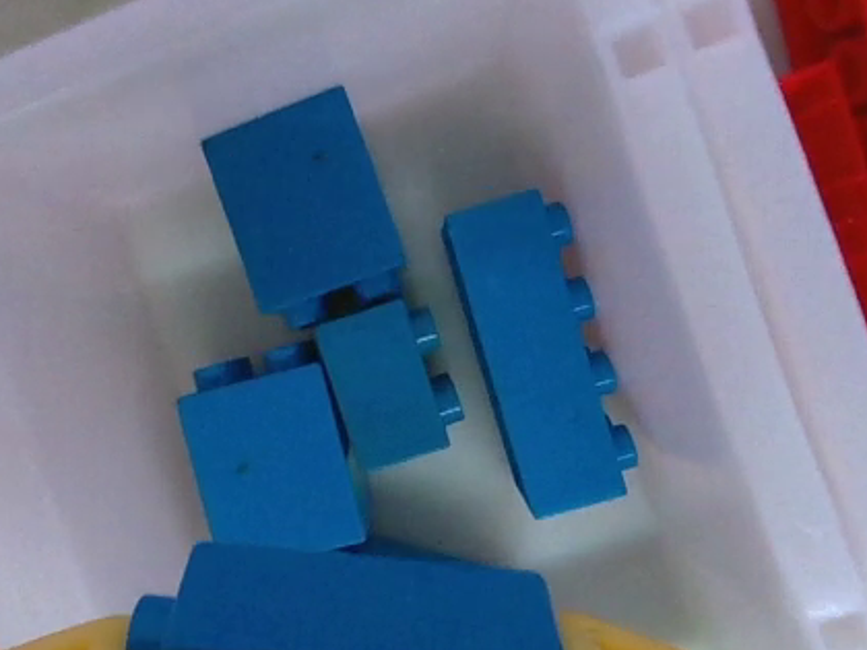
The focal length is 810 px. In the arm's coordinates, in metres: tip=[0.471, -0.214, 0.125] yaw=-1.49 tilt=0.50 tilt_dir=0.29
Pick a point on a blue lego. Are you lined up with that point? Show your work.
Blue lego: pixel (370, 622)
Where the gripper would land: (337, 607)
Error right in the picture ≈ 0.004 m
Error up in the picture ≈ 0.005 m
Picture right, in the arm's axes = (cos(yaw), sin(yaw)) = (cos(-1.49), sin(-1.49)) = (0.081, -0.997)
Picture up, in the arm's axes = (-sin(yaw), cos(yaw)) = (0.997, 0.081)
Move = error right × picture right + error up × picture up = 0.004 × (0.081, -0.997) + 0.005 × (0.997, 0.081) = (0.005, -0.004) m
Target = tip + move = (0.471, -0.214) + (0.005, -0.004) = (0.476, -0.218) m
Length of the move = √(0.005² + (-0.004)²) = 0.006 m
Lined up (within 0.02 m)? 0.006 < 0.02, so yes
